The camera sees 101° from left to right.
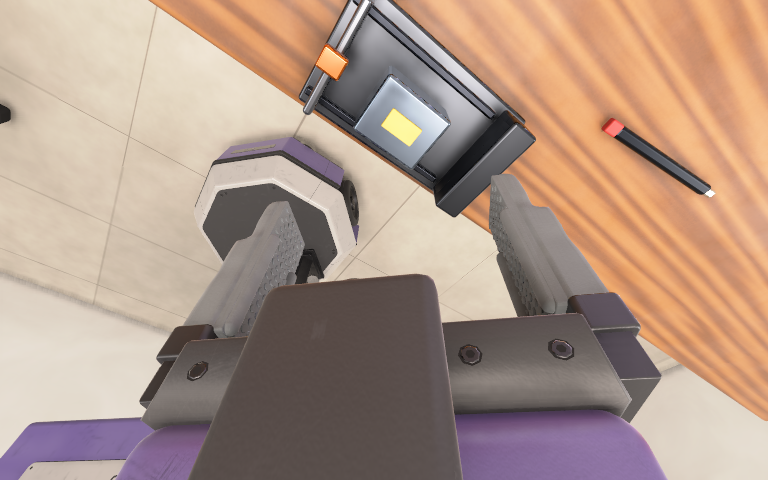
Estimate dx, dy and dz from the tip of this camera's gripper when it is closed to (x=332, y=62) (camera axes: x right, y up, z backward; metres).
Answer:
(-0.037, 0.104, -0.055)

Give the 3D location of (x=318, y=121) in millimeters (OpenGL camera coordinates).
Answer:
(-210, 380, -1028)

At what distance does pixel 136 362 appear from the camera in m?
1.59

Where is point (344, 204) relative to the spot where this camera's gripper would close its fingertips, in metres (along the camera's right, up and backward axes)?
(-0.126, 0.097, -0.838)

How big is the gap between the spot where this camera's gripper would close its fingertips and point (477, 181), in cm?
14.3

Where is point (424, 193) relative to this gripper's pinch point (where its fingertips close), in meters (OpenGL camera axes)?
(0.146, 0.158, -1.023)

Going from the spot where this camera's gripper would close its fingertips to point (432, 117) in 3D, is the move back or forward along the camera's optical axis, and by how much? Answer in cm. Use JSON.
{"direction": "forward", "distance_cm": 8.3}

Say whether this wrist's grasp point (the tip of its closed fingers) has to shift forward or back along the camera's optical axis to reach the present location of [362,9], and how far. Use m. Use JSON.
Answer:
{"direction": "forward", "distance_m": 0.043}

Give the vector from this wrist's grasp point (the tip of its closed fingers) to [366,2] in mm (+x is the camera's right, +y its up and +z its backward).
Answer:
(-14, 134, -41)

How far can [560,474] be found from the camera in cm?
4.8

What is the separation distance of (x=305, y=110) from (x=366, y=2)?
0.08 m

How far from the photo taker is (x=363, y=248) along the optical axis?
1353 mm

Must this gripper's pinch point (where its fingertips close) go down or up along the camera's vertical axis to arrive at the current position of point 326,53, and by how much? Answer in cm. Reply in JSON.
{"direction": "up", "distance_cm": 10.8}

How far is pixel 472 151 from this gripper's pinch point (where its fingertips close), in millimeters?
156

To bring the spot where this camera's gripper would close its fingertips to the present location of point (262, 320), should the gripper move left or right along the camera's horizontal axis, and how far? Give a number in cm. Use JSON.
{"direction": "left", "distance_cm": 2.3}

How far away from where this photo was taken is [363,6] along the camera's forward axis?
0.20 metres

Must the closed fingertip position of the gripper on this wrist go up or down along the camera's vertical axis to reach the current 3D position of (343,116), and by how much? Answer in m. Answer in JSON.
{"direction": "up", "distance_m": 0.090}

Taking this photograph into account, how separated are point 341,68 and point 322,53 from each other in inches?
0.58

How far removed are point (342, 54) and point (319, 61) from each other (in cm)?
1.6

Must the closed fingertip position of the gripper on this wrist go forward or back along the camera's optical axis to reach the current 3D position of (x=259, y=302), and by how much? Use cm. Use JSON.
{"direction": "back", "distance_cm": 4.0}
